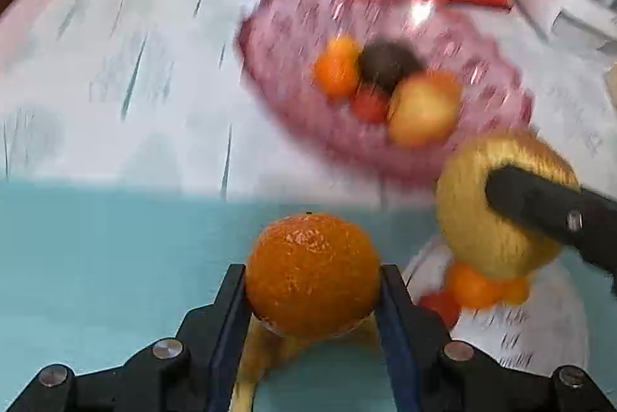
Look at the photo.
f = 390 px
The span of the large rough-skinned deep-orange mandarin from edge to edge is 0.039 meters.
Relative to the camera, the large rough-skinned deep-orange mandarin sits at a depth of 0.104 meters.
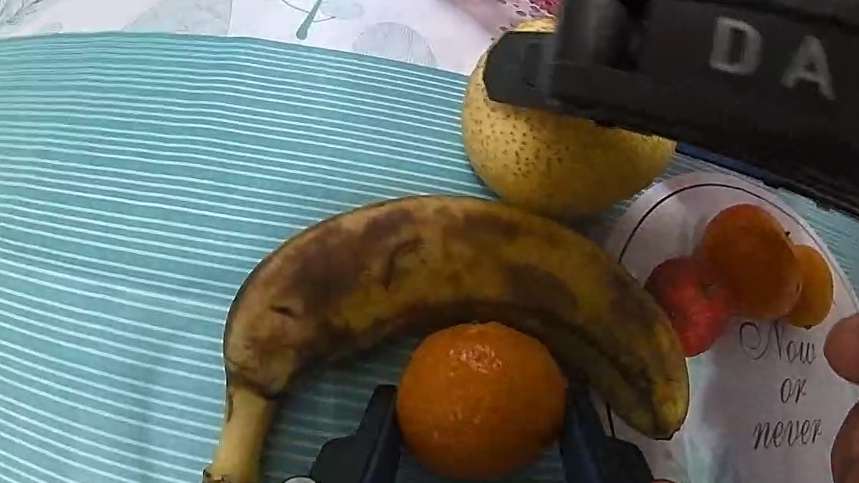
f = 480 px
Relative to the camera, the banana sits at a depth of 0.117 meters.
